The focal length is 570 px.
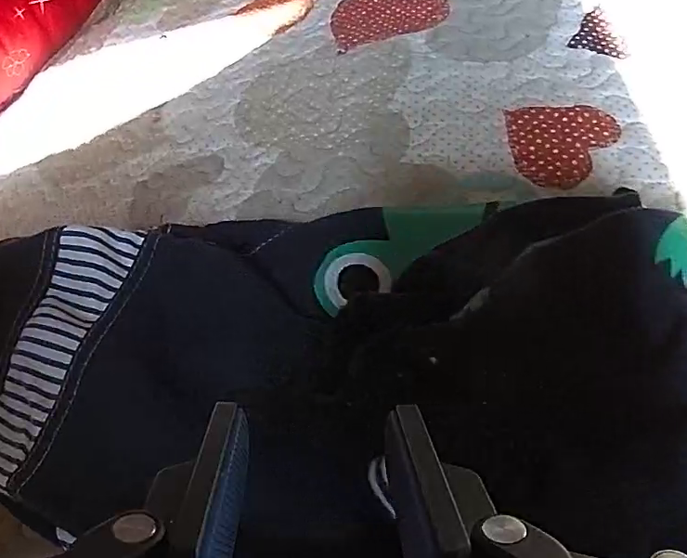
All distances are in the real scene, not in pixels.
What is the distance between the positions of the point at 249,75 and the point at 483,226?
0.244m

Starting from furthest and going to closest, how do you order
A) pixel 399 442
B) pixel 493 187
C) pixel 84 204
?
pixel 84 204 → pixel 493 187 → pixel 399 442

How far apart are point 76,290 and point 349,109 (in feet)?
0.575

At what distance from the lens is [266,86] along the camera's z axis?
0.357 m

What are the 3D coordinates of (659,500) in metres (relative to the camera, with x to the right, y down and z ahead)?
(0.074, 0.052, 0.112)

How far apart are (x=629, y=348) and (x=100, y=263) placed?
0.208m

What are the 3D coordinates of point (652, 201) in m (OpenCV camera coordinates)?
(0.129, -0.032, 0.212)

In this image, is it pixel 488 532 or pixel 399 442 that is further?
pixel 399 442

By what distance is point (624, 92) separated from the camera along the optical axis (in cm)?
25.7

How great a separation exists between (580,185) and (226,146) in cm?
20.2

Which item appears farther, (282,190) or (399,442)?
(282,190)

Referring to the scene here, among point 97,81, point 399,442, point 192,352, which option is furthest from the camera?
point 97,81

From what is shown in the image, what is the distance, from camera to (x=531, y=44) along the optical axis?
30.6 cm

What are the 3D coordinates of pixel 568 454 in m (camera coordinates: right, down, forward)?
(0.056, 0.044, 0.130)

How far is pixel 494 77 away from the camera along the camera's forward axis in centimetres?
29.5

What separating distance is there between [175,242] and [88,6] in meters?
0.539

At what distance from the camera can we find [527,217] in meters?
0.190

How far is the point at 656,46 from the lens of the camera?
0.272m

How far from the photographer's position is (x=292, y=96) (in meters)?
0.339

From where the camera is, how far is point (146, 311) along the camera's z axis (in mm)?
217

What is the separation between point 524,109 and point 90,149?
0.301 meters

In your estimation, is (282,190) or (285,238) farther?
(282,190)

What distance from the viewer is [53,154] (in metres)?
0.404
